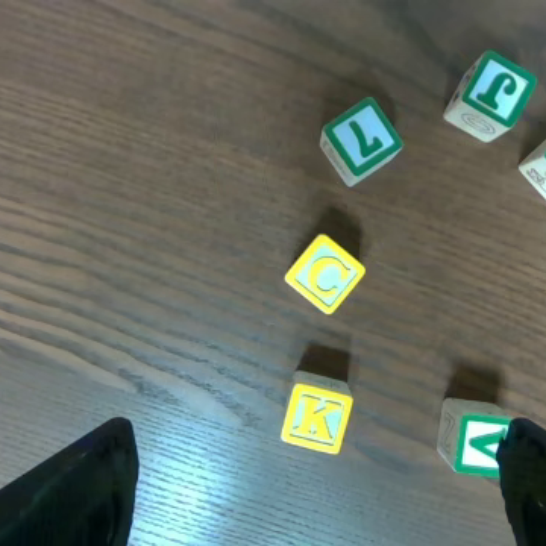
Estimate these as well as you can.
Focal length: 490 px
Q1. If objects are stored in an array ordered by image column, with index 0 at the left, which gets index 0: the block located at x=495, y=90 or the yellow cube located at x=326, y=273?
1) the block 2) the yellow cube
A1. 2)

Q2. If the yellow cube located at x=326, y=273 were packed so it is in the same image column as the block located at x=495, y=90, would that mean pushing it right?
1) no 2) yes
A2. 2)

